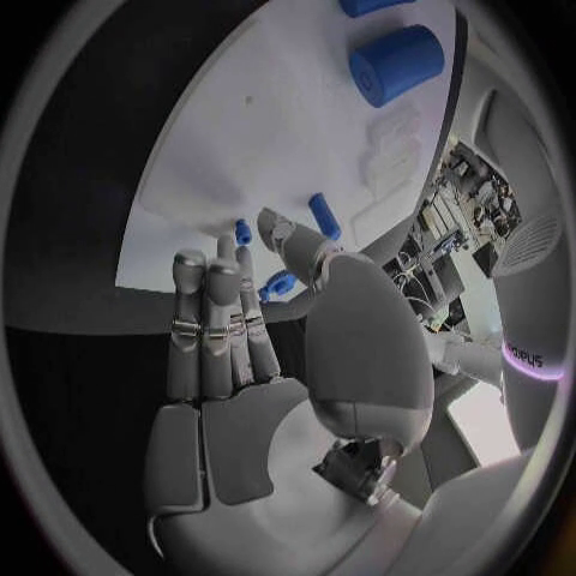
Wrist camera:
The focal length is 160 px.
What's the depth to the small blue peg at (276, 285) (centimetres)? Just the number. 28.4
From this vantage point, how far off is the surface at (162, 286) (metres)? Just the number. 0.164
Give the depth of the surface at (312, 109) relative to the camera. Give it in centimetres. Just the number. 8.3
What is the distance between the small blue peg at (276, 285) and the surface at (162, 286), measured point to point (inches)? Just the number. 7.1
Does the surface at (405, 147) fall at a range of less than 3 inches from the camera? no
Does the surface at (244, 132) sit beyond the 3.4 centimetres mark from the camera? yes
